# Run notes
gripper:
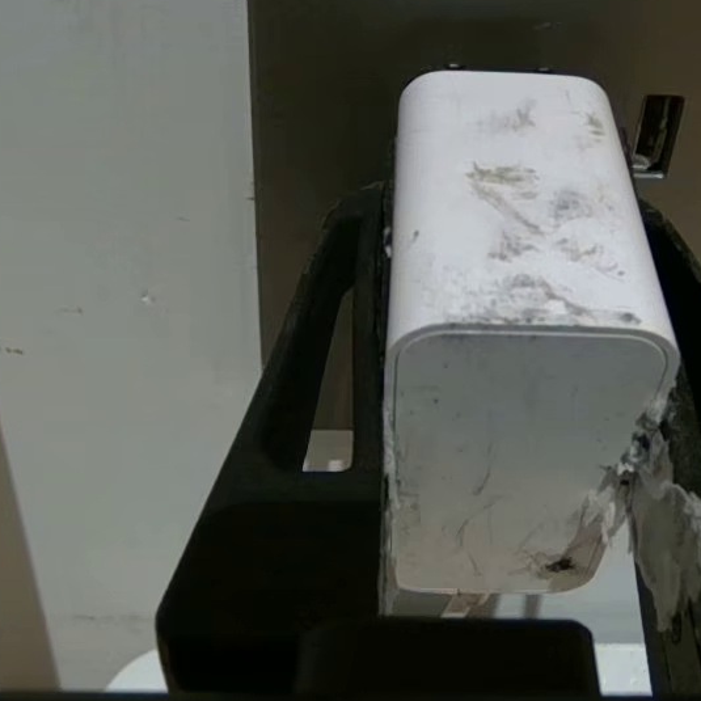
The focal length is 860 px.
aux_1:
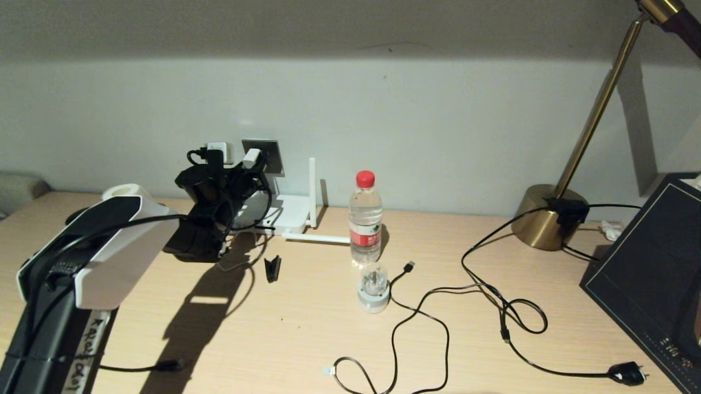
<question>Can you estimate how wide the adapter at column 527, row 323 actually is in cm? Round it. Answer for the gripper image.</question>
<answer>It measures about 3 centimetres.</answer>
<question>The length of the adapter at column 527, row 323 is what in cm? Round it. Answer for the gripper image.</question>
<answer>Looks like 7 centimetres.</answer>
